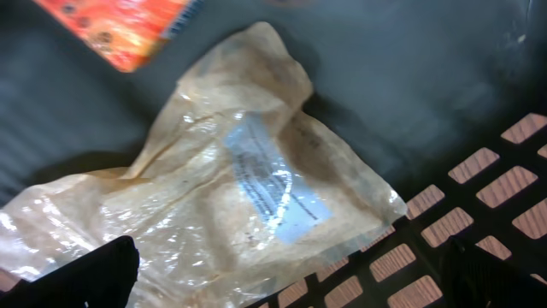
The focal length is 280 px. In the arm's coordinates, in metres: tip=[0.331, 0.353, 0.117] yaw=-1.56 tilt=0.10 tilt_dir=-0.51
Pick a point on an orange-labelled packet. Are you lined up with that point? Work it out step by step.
Orange-labelled packet: at (124, 26)
Going straight down, the gripper lands at: (267, 173)
Error right in the picture ~ -0.070 m
Error up in the picture ~ 0.074 m
Picture right, in the arm's axes = (cos(yaw), sin(yaw)) = (cos(-1.56), sin(-1.56)) = (0.011, -1.000)
Picture up, in the arm's axes = (-sin(yaw), cos(yaw)) = (1.000, 0.011)
Move = error right * picture right + error up * picture up = -0.070 * (0.011, -1.000) + 0.074 * (1.000, 0.011) = (0.073, 0.071) m
Goal = tip + move = (0.331, 0.353) + (0.073, 0.071) = (0.404, 0.424) m
Distance to move = sqrt(0.073**2 + 0.071**2) = 0.102 m
Lined up (within 0.02 m)? 0.102 >= 0.02, so no
